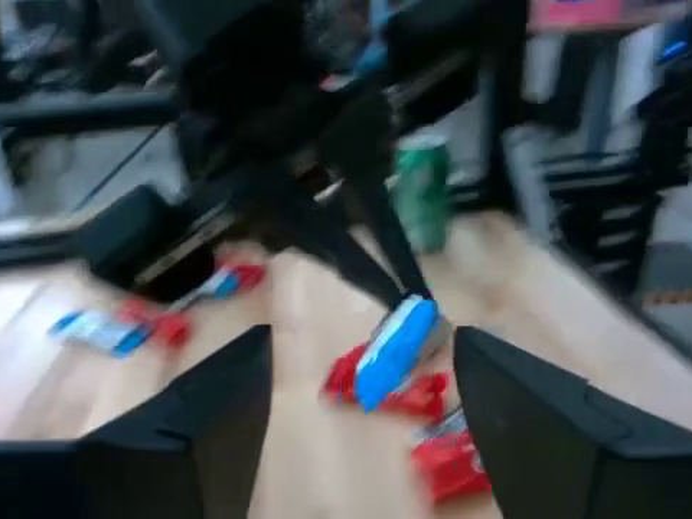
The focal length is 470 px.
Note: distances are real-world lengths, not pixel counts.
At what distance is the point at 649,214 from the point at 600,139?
6.939 ft

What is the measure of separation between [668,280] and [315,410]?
2300mm

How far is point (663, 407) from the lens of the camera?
12.75 inches

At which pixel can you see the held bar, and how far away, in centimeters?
(398,351), 15.6 centimeters

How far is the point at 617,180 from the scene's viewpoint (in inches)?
26.10

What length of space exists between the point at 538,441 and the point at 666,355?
37.0 centimetres

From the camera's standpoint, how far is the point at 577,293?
0.454 metres

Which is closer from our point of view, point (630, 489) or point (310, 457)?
point (630, 489)

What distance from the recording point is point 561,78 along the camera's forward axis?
2590mm

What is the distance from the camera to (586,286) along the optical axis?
1.521 ft

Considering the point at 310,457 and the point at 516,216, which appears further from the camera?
the point at 516,216

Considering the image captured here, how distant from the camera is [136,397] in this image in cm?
35.7

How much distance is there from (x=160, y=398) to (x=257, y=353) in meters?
0.022

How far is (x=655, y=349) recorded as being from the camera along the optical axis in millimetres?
377

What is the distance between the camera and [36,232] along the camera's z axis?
632mm

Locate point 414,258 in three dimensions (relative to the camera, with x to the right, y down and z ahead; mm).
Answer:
(25, 0, 173)

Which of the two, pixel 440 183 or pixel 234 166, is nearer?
pixel 234 166

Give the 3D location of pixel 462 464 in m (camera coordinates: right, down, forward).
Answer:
(0.067, 0.119, 0.271)
